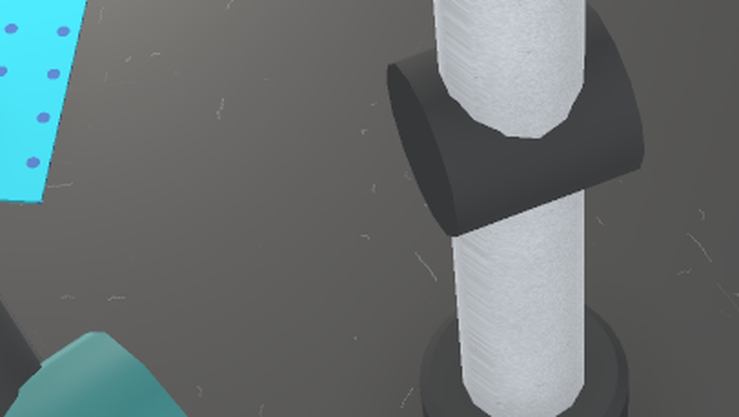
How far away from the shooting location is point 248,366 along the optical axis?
970mm

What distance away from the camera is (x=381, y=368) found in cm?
96.5

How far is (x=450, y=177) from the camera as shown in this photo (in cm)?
76.3

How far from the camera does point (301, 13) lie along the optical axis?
3.487ft

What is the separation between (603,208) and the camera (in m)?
0.999

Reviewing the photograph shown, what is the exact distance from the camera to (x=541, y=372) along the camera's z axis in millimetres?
880

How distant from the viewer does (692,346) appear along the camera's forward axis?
961 mm

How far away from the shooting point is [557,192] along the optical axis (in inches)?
30.88
